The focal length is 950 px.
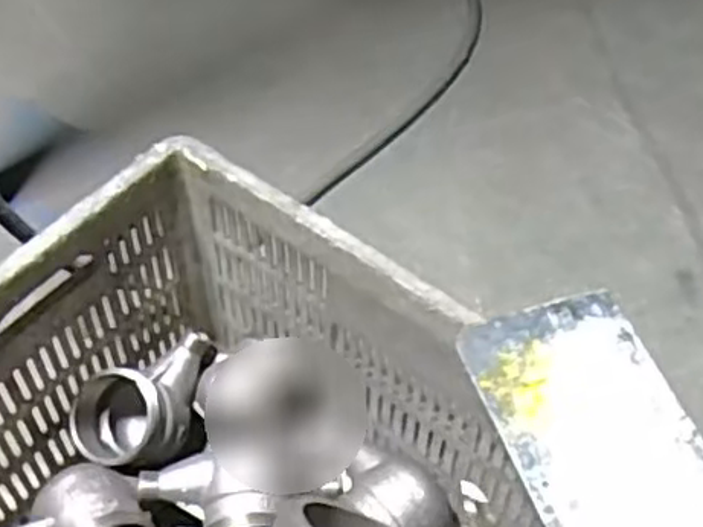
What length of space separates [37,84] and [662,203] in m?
0.73

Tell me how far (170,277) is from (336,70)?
0.43 m

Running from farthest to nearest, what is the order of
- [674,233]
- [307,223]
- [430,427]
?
[674,233] → [430,427] → [307,223]

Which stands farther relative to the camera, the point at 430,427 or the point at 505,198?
the point at 505,198

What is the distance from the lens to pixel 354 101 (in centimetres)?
111.4

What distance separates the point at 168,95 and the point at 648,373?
27.22 inches

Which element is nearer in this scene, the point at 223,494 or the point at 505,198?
the point at 223,494

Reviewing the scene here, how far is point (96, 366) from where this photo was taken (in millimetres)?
798

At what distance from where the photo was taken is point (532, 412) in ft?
1.98

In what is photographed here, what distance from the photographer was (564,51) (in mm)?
1165

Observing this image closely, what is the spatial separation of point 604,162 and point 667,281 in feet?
0.52

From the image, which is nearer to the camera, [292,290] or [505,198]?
[292,290]

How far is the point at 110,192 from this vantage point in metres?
0.69

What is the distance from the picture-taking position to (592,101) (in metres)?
1.14

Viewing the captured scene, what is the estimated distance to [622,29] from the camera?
3.909ft

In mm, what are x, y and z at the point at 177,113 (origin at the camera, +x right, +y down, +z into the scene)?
(-200, -173, 1091)

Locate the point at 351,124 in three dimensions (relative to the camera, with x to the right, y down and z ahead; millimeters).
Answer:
(0, -160, 1093)

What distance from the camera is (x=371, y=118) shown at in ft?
3.61

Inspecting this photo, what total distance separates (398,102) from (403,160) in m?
0.09

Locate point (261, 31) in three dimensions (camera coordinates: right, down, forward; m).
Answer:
(-0.111, -0.287, 1.171)

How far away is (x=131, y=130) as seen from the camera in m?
1.08

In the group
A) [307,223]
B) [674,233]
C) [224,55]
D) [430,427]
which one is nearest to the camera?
[307,223]

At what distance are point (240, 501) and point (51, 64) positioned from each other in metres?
0.62
